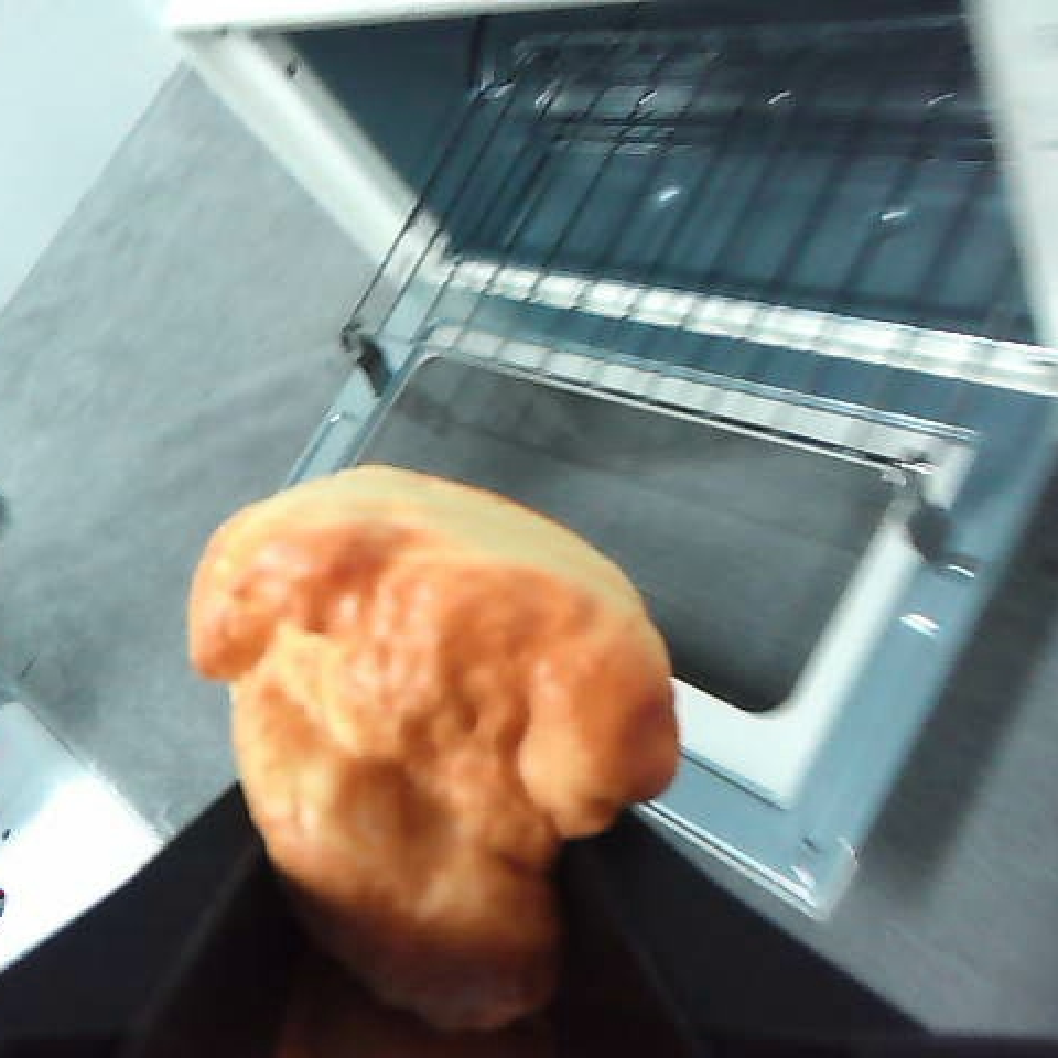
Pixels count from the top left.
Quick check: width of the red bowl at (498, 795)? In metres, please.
I can't answer that: there isn't a red bowl in the photo.
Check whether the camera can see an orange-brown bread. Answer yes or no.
Yes.
